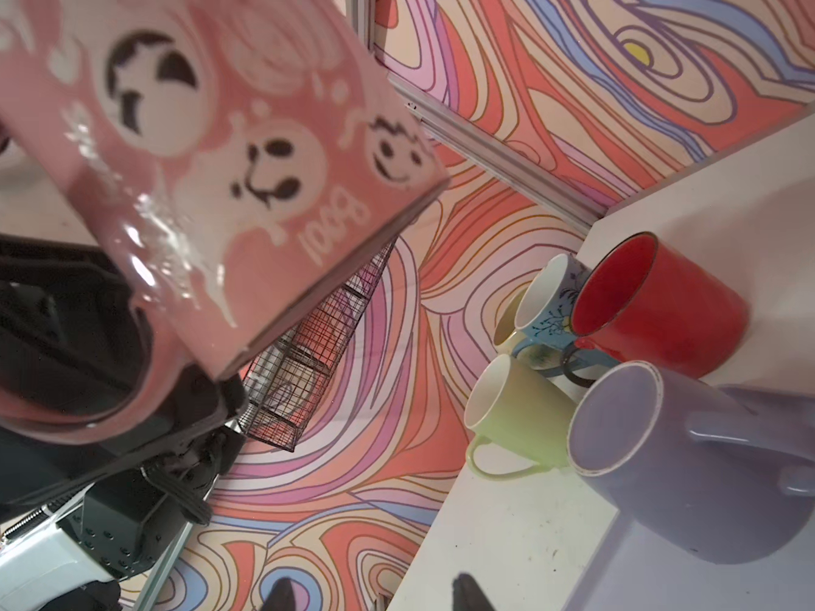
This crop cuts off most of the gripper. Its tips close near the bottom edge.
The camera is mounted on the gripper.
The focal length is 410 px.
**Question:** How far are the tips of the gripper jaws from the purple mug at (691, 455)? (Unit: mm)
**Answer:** 197 mm

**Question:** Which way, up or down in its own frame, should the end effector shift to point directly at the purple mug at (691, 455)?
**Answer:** down

